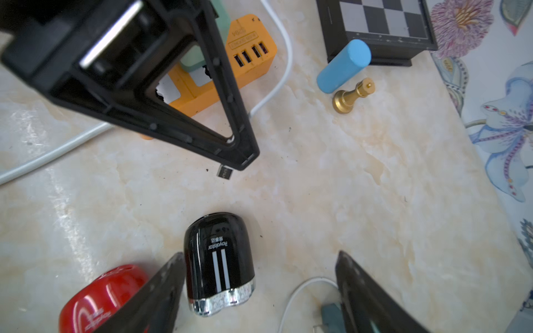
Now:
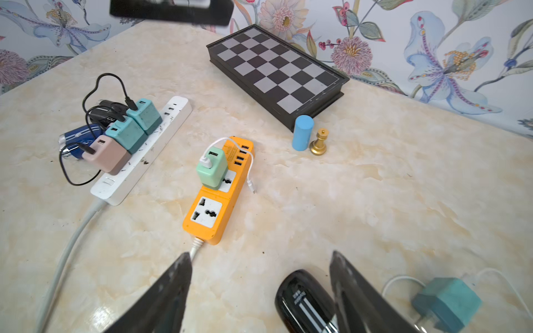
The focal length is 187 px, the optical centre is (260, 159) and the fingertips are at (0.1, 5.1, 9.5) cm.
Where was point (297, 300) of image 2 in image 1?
[213, 246]
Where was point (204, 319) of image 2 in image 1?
[92, 193]
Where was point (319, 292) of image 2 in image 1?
[243, 251]
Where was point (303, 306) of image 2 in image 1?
[215, 256]
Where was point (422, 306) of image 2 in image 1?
[330, 317]
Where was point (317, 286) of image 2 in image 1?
[245, 242]
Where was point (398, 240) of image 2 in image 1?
[350, 248]
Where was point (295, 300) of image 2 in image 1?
[210, 245]
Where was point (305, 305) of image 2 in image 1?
[219, 256]
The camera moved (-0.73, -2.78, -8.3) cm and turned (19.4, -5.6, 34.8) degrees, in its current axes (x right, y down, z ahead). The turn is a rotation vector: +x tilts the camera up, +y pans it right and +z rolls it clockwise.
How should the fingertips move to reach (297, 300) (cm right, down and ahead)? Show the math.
In image 1: (213, 246)
Lens distortion: small, but non-square pixels can throw off triangulation
Depth ≈ 20.3 cm
Right of the camera ≈ 4.1 cm
Down from the camera ≈ 14.3 cm
From the fingertips = (right, down, depth) - fingertips = (4.1, 14.3, 20.3) - (0.1, 5.1, 9.5) = (4.0, 9.2, 10.8) cm
Between the fingers? no
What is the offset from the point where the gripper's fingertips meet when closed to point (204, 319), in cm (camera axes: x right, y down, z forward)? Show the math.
In image 1: (92, 193)
Lens distortion: small, but non-square pixels can throw off triangulation
Depth ≈ 22.3 cm
Right of the camera ≈ -6.7 cm
Down from the camera ≈ 17.9 cm
From the fingertips = (right, down, depth) - fingertips = (-6.7, 17.9, 22.3) - (0.1, 5.1, 9.5) = (-6.8, 12.8, 12.8) cm
Between the fingers? no
